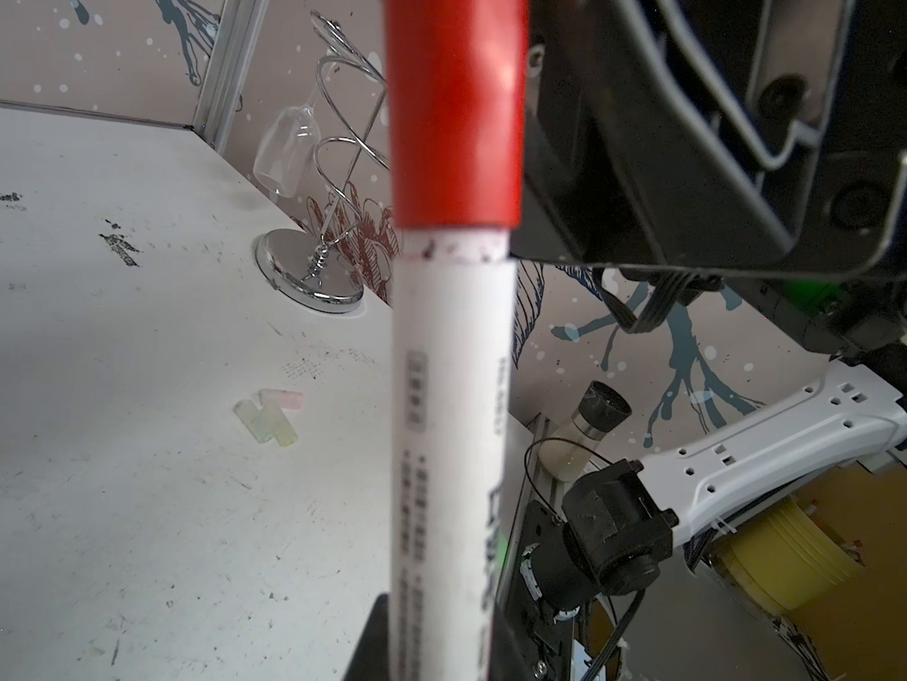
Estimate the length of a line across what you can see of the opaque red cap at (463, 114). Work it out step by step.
Physical size ~ 1.4 cm
Edges: (389, 114), (522, 114)
Size in the image = 522 - 389 = 133 px
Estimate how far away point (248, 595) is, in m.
0.280
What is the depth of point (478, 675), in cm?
6.0
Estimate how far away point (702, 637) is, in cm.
53.8
